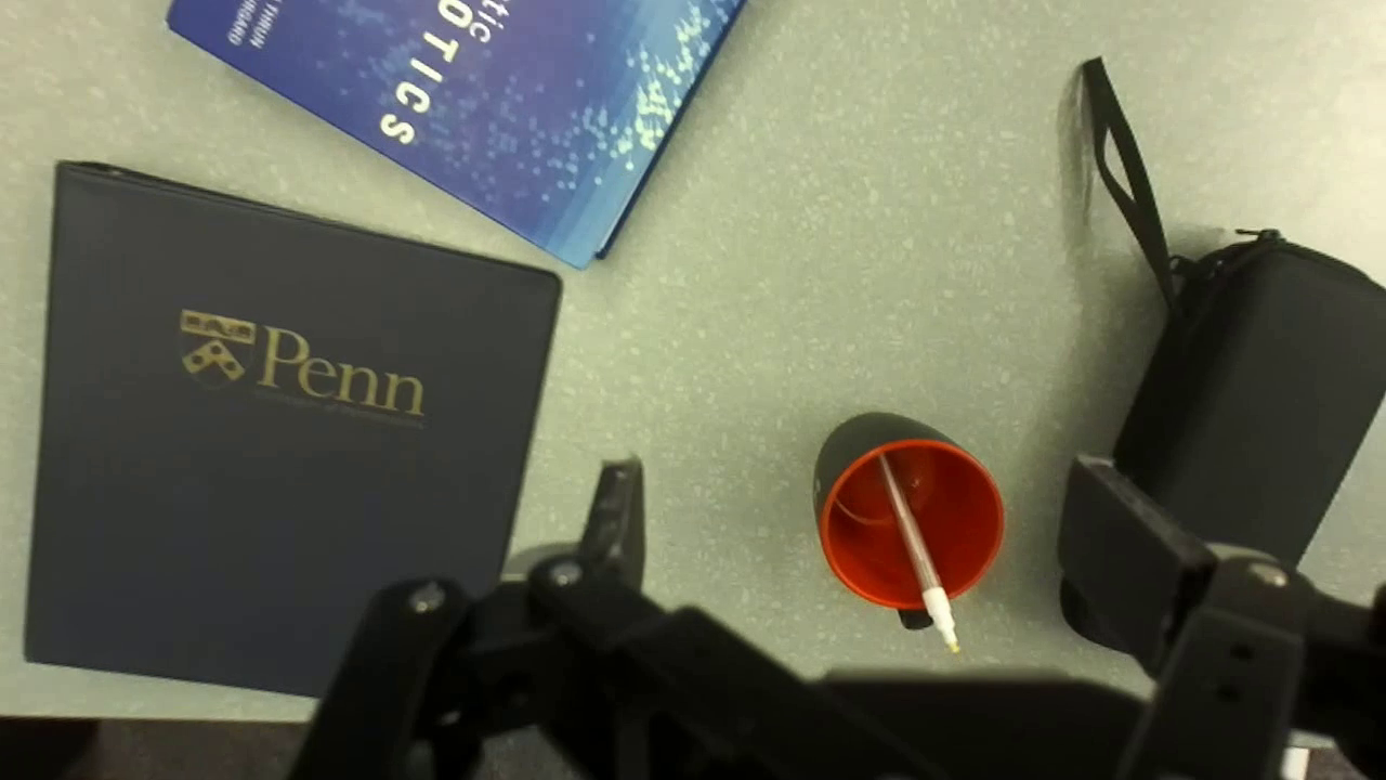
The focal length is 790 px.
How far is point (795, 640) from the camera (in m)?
0.50
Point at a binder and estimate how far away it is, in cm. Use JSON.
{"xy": [292, 508], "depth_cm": 46.1}
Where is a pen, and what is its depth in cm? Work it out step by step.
Position in the image: (916, 537)
Opposite edges: (891, 466), (953, 653)
Span in pixels = √((953 − 891)² + (653 − 466)²) = 197 px
Actual span ≈ 10.1 cm
Distance = focal length × actual span ÷ span in pixels = 790 × 10.1 ÷ 197 = 40.5 cm
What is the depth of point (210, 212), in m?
0.42
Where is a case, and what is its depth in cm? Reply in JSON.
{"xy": [1267, 400], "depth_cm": 40.6}
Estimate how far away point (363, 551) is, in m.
0.47
